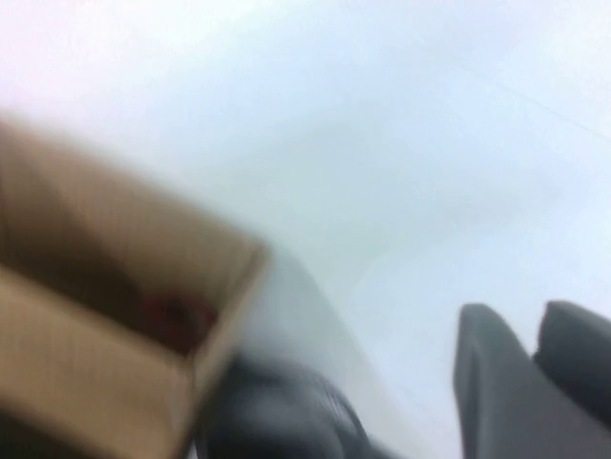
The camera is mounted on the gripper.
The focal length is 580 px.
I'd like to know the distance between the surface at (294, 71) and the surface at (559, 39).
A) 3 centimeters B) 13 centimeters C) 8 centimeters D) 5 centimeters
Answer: B
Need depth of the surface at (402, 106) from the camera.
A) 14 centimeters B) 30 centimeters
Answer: B
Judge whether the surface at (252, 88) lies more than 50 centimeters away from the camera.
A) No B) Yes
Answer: A
